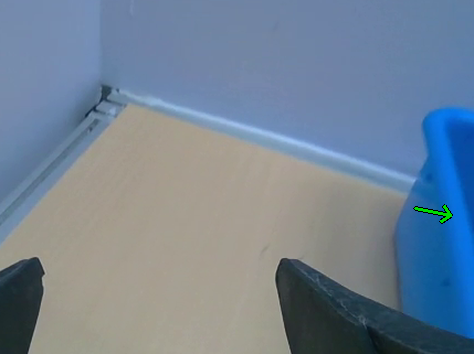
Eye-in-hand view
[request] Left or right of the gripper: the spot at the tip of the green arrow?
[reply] My answer: right.
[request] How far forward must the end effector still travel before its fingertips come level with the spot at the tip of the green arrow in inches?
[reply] That'd be 4.1 inches.
